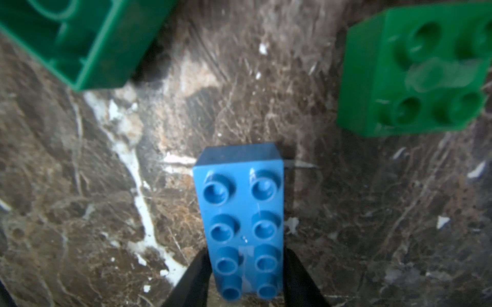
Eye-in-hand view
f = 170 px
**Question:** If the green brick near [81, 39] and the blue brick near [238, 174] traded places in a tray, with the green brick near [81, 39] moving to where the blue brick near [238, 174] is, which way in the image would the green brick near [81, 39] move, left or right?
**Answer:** Right

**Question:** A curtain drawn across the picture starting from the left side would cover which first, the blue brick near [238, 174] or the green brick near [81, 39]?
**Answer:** The green brick

